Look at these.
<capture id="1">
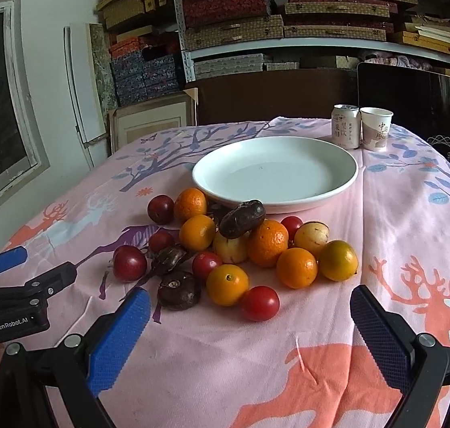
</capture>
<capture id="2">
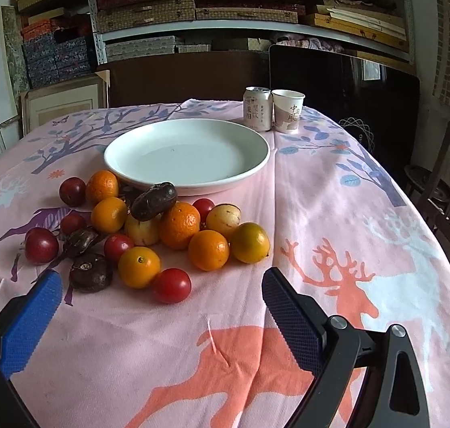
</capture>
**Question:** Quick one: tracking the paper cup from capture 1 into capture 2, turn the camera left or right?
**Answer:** left

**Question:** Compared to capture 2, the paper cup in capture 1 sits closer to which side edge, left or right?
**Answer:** right

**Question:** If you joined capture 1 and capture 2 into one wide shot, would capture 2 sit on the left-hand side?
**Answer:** no

